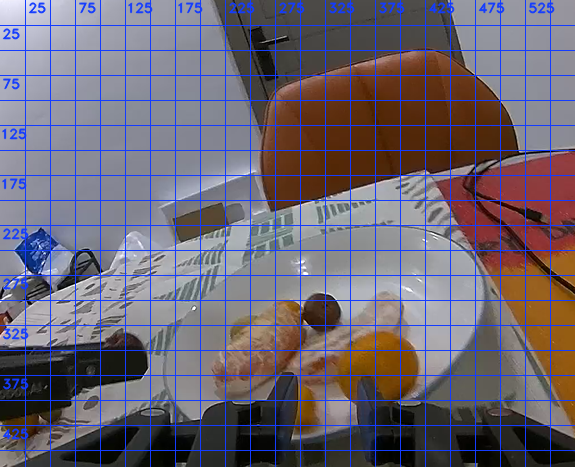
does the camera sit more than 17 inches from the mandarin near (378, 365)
no
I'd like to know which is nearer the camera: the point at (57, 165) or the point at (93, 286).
the point at (93, 286)
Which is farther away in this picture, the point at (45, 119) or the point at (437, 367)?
the point at (45, 119)
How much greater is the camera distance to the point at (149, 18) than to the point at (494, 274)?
~50.0 inches
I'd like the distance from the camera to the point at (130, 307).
~16.7 inches
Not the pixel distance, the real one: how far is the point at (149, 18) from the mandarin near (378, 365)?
~71.1 inches
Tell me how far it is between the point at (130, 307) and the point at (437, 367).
~13.5 inches
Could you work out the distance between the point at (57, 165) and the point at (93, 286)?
~61.5 inches
